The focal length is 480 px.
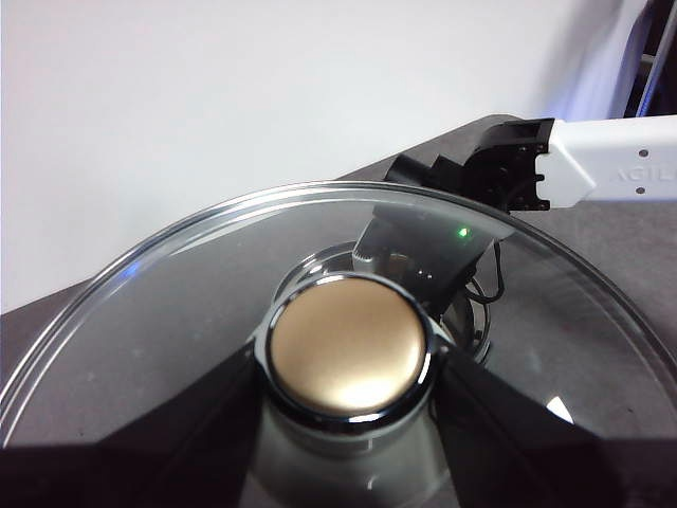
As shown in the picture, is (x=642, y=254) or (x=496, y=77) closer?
(x=642, y=254)

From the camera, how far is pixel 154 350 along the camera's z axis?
7.74 inches

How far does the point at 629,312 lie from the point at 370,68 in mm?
796

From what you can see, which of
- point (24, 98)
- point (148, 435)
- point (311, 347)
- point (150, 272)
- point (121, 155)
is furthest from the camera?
point (121, 155)

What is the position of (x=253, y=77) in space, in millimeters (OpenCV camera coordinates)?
(-146, -279, 759)

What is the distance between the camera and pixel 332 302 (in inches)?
4.49

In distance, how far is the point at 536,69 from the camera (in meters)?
1.175

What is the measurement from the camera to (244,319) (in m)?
0.212

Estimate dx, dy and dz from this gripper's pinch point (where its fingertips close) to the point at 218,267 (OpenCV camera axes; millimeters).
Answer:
(-55, -21, 75)

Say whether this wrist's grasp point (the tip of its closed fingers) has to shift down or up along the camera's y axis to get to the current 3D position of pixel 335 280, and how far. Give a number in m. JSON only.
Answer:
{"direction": "up", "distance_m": 0.020}

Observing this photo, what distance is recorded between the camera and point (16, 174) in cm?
63.7

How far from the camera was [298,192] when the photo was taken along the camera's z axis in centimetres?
21.5

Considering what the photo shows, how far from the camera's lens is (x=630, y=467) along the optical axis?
0.054 metres

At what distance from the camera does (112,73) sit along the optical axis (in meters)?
0.637

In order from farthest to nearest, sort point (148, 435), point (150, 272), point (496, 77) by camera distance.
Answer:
point (496, 77)
point (150, 272)
point (148, 435)

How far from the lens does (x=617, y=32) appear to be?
1291 mm

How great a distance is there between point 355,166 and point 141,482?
970mm

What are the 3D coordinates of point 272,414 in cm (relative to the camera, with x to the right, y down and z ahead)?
(-1.7, 3.6, 10.9)

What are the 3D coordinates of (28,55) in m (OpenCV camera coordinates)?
(-0.378, -0.237, 0.570)

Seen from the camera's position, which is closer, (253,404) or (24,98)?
(253,404)

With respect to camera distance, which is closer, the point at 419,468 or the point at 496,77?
the point at 419,468

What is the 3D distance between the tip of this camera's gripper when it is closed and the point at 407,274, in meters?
0.104

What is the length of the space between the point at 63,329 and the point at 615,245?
0.821 m

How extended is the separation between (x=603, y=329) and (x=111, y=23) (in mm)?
655

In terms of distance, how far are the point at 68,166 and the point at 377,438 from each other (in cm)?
71.0

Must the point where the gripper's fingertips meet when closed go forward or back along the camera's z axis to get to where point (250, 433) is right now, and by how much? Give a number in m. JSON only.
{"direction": "back", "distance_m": 0.019}

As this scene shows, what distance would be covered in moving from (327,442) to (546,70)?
51.43 inches
